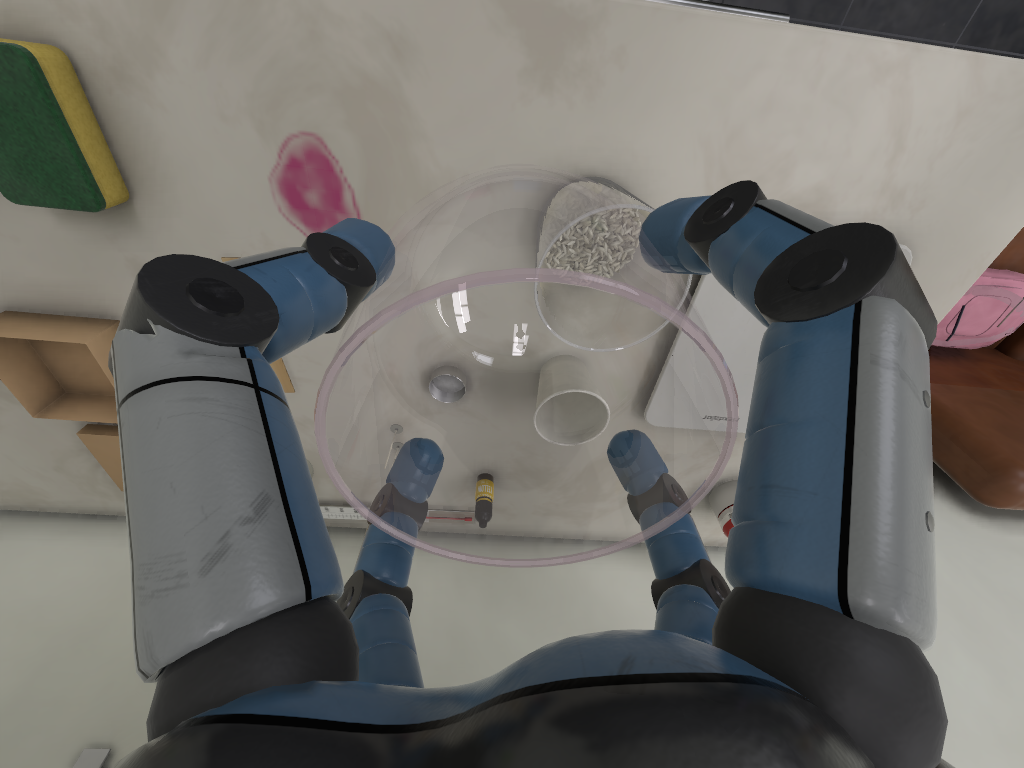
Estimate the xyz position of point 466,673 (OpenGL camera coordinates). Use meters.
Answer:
(-0.054, -0.344, -0.483)

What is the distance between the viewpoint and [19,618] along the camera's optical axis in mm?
477

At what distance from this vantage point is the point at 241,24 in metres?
0.26

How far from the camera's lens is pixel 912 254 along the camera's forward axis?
1.157ft

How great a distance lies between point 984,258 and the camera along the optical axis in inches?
13.99

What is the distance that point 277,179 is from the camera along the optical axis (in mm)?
311

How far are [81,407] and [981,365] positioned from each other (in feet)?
5.57

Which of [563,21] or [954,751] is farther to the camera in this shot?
[954,751]

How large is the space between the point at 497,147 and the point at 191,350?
11.83 inches

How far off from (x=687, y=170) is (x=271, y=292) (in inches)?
13.08

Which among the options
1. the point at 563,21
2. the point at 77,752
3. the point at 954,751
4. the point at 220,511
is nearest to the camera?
the point at 220,511

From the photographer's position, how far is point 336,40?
0.26 metres

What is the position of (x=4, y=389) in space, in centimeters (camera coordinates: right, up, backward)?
(-54.4, -0.6, -43.6)

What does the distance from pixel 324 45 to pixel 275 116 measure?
59mm

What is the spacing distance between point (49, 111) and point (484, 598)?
1.985ft

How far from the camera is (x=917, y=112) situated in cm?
28.8

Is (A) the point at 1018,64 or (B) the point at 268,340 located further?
(A) the point at 1018,64

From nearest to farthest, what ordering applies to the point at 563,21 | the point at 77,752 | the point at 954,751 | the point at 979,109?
1. the point at 563,21
2. the point at 979,109
3. the point at 77,752
4. the point at 954,751

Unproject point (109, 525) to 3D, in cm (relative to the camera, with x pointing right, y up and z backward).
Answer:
(-56.7, -19.9, -57.3)

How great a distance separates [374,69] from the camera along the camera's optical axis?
27.0cm

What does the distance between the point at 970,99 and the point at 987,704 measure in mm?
711

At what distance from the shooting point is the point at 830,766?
0.02 meters

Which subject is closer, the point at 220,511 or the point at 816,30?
the point at 220,511
